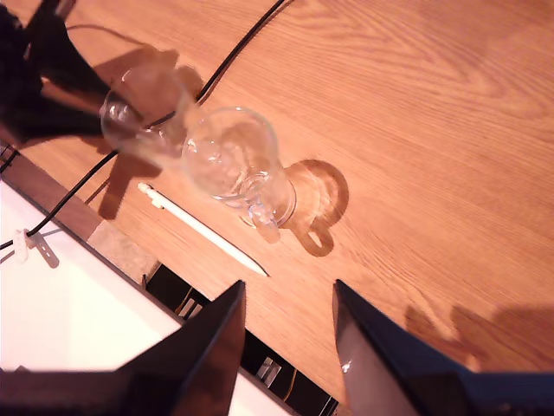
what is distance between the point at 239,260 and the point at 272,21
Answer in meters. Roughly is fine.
0.24 m.

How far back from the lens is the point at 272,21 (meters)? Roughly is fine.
0.40 m.

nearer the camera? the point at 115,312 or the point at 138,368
The point at 138,368.

